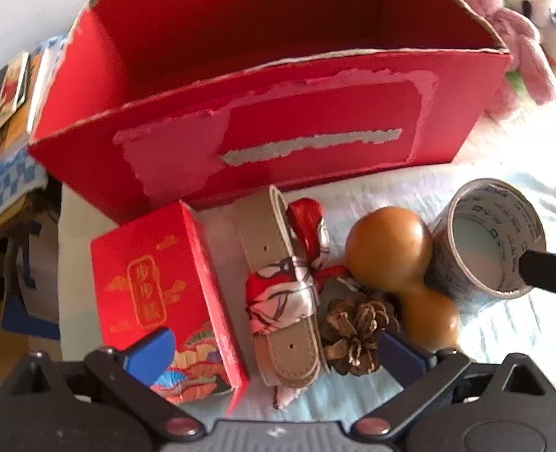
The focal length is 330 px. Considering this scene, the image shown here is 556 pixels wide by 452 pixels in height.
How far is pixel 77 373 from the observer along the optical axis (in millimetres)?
74

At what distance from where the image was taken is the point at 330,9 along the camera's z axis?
0.277 metres

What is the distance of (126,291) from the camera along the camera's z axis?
0.634 feet

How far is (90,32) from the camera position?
0.214 meters

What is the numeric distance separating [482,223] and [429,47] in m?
0.153

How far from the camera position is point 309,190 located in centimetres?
24.7

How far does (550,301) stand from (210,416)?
28.7cm

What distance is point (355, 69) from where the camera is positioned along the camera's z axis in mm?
144

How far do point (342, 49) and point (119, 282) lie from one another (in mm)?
308

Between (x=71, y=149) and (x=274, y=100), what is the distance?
0.377ft

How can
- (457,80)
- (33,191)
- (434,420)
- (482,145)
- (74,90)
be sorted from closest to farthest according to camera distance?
(434,420) → (457,80) → (74,90) → (482,145) → (33,191)

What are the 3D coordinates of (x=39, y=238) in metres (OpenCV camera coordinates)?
(-0.707, 0.023, 0.771)

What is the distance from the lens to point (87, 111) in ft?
0.685

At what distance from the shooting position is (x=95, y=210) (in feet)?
0.890

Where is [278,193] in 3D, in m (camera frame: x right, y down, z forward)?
(0.000, -0.023, 0.225)

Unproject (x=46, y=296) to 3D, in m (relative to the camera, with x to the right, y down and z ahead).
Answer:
(-0.637, 0.180, 0.709)

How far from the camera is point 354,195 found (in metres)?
0.243

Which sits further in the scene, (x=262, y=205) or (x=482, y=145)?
(x=482, y=145)

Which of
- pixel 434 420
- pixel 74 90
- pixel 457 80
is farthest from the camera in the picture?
pixel 74 90

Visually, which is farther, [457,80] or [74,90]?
[74,90]

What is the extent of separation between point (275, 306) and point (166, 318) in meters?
0.068

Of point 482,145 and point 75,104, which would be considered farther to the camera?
point 482,145

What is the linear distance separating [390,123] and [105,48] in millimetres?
262
